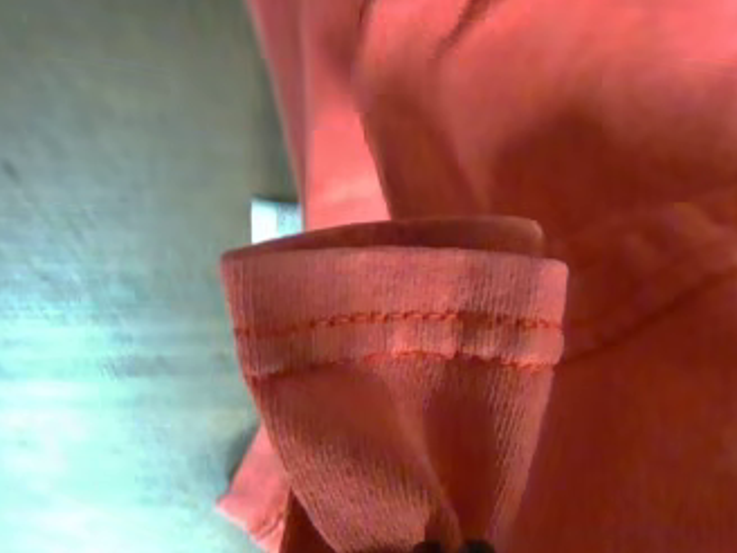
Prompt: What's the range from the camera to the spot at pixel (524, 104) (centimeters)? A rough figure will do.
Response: Maybe 16 centimeters.

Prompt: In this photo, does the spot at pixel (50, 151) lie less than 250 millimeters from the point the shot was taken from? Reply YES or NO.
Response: YES

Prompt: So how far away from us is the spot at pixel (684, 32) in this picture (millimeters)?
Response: 153 millimeters or so.

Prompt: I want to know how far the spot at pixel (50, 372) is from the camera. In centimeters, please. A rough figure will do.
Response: That's 22 centimeters.

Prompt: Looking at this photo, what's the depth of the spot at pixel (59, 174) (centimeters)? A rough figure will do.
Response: Approximately 18 centimeters.

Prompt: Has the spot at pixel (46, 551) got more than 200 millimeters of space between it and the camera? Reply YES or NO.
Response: YES

